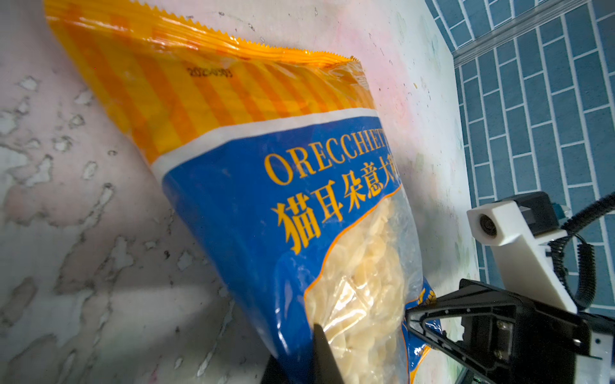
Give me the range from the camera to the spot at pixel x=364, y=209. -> It's roughly 0.13 m from the lens.
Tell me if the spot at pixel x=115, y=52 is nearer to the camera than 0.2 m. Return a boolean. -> true
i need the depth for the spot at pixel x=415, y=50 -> 0.39 m or so.
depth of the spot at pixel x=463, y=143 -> Estimated at 0.66 m.
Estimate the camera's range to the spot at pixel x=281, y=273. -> 0.08 m from the camera.
